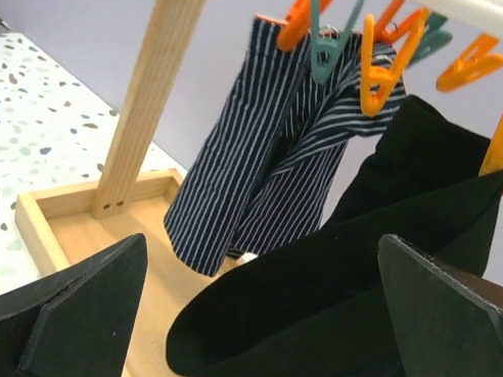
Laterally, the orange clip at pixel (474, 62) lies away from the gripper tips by 151 millimeters right.
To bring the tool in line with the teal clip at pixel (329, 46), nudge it right.
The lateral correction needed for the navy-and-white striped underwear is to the left.
